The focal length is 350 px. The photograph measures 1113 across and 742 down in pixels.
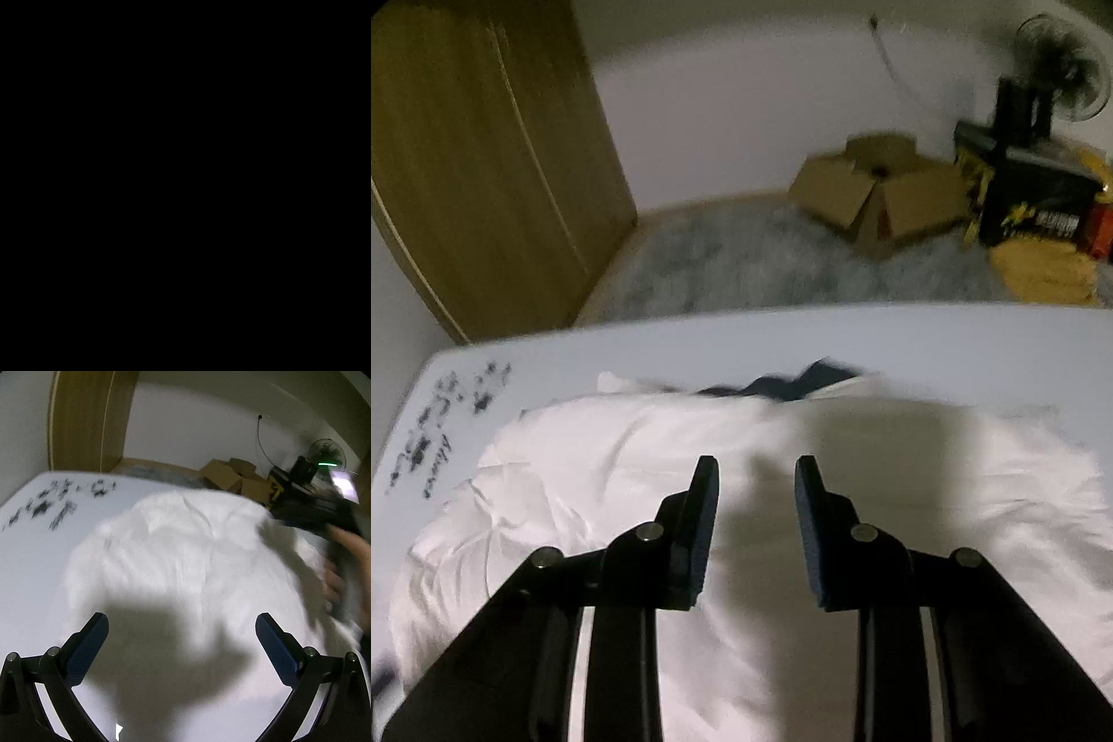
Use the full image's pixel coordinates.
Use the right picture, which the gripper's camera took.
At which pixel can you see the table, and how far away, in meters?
(929,336), 0.299 meters

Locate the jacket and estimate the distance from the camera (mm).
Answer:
(1016, 491), 168 mm

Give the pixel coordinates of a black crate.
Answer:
(1040, 193)

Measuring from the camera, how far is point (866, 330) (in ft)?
1.052

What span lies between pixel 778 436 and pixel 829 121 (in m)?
1.373

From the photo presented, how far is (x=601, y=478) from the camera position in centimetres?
22.0

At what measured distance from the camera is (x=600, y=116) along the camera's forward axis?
3.508ft

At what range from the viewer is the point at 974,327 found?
29.3cm

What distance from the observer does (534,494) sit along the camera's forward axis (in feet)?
0.734

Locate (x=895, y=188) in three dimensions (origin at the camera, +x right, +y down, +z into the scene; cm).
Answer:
(40.6, -50.1, 79.5)

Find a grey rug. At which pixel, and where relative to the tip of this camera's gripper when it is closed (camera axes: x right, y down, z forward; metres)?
(758, 268), offset (0.042, -0.351, 0.899)

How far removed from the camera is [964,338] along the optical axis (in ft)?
0.946

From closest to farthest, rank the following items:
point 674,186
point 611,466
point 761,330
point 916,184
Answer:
1. point 611,466
2. point 761,330
3. point 916,184
4. point 674,186

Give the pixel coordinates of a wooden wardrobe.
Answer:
(473, 154)

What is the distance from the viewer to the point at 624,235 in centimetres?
134.6

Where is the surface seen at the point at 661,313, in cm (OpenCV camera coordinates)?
(-23.2, -16.5, 98.4)

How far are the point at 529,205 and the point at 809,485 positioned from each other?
41.78 inches

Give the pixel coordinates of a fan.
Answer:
(1067,52)

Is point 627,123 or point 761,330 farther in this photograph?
point 627,123

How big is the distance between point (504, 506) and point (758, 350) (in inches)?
10.51

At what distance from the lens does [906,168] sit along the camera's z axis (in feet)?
3.105

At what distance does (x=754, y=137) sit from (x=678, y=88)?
1.239 feet

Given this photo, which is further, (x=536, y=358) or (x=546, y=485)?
(x=536, y=358)
